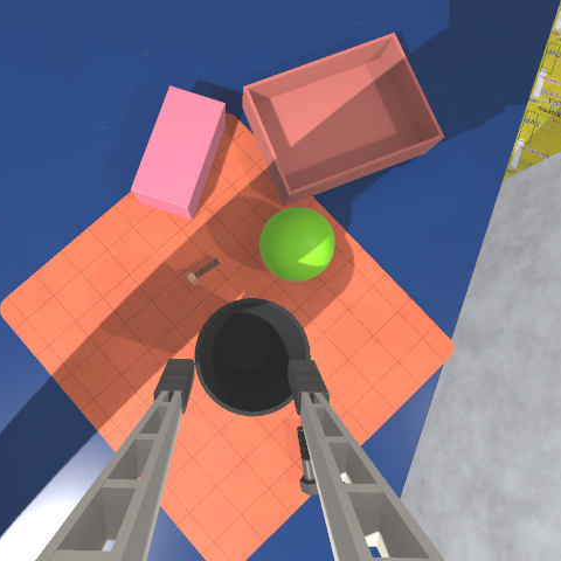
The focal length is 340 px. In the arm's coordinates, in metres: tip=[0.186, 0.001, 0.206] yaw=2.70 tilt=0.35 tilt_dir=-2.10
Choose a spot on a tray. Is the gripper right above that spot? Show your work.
Tray: pixel (340, 118)
Going straight down, the gripper lands at: (234, 338)
Offset right in the image ≈ 0.109 m
Offset up in the image ≈ 0.225 m
Image right, in the arm's axes = (cos(yaw), sin(yaw)) = (cos(2.70), sin(2.70)) = (-0.904, 0.427)
Image up, in the arm's axes = (-sin(yaw), cos(yaw)) = (-0.427, -0.904)
Move = offset right * image right + offset up * image up = 0.109 * (-0.904, 0.427) + 0.225 * (-0.427, -0.904) = (-0.195, -0.157) m
Target = tip + move = (0.186, 0.001) + (-0.195, -0.157) = (-0.009, -0.156) m
Distance to move = sqrt((-0.195)^2 + (-0.157)^2) = 0.250 m
Lined up (within 0.02 m)? 0.250 >= 0.02, so no
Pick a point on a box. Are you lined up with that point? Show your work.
Box: pixel (180, 152)
Going straight down, the gripper lands at: (234, 338)
Offset right in the image ≈ -0.050 m
Offset up in the image ≈ 0.170 m
Image right, in the arm's axes = (cos(yaw), sin(yaw)) = (cos(2.70), sin(2.70)) = (-0.904, 0.427)
Image up, in the arm's axes = (-sin(yaw), cos(yaw)) = (-0.427, -0.904)
Move = offset right * image right + offset up * image up = -0.050 * (-0.904, 0.427) + 0.170 * (-0.427, -0.904) = (-0.027, -0.175) m
Target = tip + move = (0.186, 0.001) + (-0.027, -0.175) = (0.159, -0.174) m
Distance to move = sqrt((-0.027)^2 + (-0.175)^2) = 0.177 m
Lined up (within 0.02 m)? 0.177 >= 0.02, so no
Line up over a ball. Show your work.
Ball: pixel (297, 243)
Going straight down, the gripper lands at: (234, 338)
Offset right in the image ≈ 0.050 m
Offset up in the image ≈ 0.079 m
Image right, in the arm's axes = (cos(yaw), sin(yaw)) = (cos(2.70), sin(2.70)) = (-0.904, 0.427)
Image up, in the arm's axes = (-sin(yaw), cos(yaw)) = (-0.427, -0.904)
Move = offset right * image right + offset up * image up = 0.050 * (-0.904, 0.427) + 0.079 * (-0.427, -0.904) = (-0.079, -0.050) m
Target = tip + move = (0.186, 0.001) + (-0.079, -0.050) = (0.107, -0.049) m
Distance to move = sqrt((-0.079)^2 + (-0.050)^2) = 0.093 m
Lined up before moving (within 0.02 m)? 0.093 >= 0.02, so no
